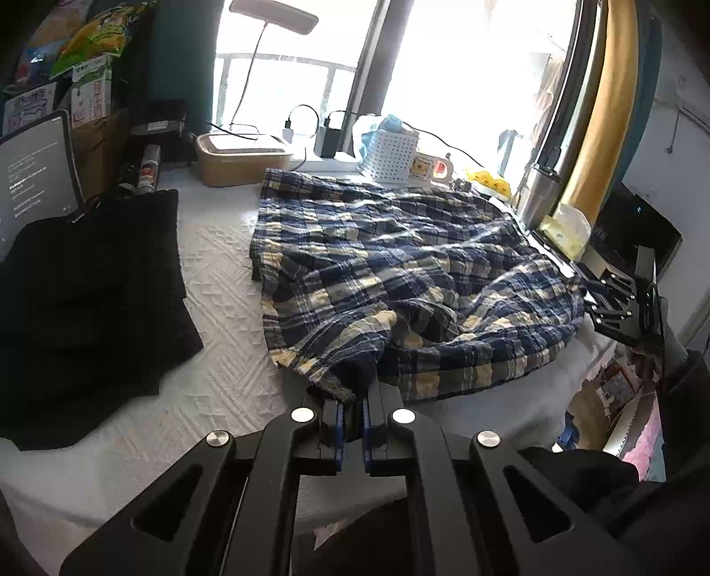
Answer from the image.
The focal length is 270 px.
From this vantage point, how far off is the white textured cloth located at (213, 337)? Tell me briefly. 7in from the camera.
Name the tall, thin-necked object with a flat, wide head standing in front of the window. A desk lamp
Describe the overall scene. A gripper is holding the edge of a checked garment or cloth spread on a covered table by a bright window. A folded black cloth and a screen are on the left, with a lamp, containers and small household items along the back. A second gripper device is visible on the right, near a person's dark sleeve.
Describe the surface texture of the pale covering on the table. It has a raised, quilted-looking pattern of geometric lines.
